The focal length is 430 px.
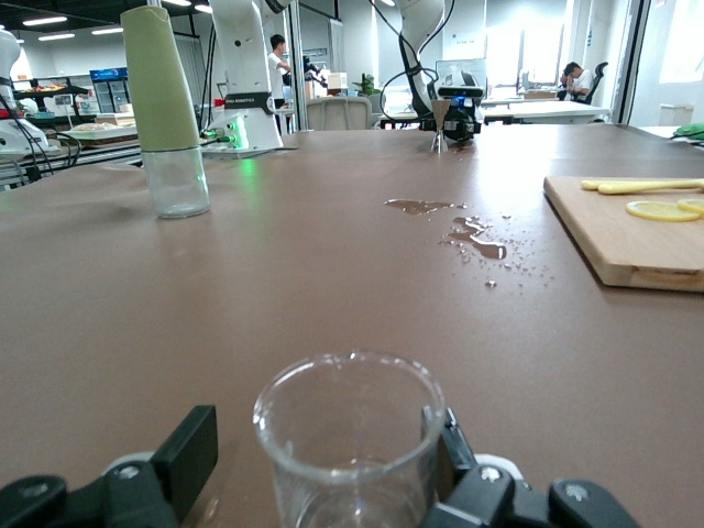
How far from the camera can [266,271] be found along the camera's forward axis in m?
0.359

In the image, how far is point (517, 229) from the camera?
1.417 ft

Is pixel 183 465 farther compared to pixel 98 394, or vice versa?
pixel 98 394

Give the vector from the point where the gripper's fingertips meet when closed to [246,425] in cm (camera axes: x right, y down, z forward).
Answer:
(-3.7, 1.1, 2.6)

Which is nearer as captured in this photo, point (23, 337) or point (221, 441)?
point (221, 441)

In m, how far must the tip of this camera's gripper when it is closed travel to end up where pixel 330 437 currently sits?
0.007

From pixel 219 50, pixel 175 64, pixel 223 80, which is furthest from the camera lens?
pixel 223 80

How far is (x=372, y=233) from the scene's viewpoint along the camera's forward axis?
444 mm

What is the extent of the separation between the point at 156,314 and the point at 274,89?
953mm

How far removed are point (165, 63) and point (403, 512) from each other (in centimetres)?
52.3

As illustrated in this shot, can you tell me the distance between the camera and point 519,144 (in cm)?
105.8

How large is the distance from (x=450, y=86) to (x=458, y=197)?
0.605m

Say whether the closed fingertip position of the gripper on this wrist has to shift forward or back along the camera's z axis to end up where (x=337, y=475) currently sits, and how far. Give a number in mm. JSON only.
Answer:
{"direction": "back", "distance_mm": 48}

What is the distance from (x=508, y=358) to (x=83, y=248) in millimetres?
433

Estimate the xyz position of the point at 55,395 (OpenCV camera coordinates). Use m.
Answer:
(-0.153, 0.066, 0.215)

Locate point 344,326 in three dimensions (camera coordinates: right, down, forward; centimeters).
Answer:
(-0.6, 3.8, 26.7)

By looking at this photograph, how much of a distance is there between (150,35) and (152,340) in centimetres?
38.0

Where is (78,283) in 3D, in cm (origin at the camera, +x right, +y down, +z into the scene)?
(-23.2, 1.5, 35.4)

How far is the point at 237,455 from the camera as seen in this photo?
173 millimetres

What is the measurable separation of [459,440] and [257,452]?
3.50 inches

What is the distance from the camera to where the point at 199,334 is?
0.871 ft

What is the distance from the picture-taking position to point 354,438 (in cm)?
16.1

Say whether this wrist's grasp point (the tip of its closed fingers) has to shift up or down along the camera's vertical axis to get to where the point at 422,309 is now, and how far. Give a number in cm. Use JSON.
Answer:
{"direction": "up", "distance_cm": 3.1}

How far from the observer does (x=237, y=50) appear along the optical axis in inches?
39.16

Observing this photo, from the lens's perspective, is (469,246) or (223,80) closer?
(469,246)

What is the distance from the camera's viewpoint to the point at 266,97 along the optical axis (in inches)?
41.91

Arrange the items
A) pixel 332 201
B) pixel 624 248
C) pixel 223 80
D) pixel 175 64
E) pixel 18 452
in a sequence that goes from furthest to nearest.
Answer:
pixel 223 80
pixel 332 201
pixel 175 64
pixel 624 248
pixel 18 452
